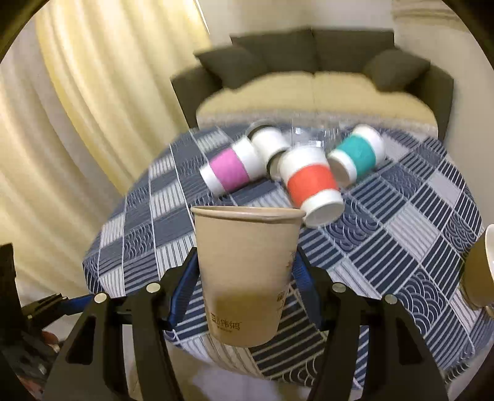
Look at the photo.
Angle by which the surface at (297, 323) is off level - 0 degrees
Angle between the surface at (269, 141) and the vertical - 72 degrees
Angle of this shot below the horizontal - 44 degrees
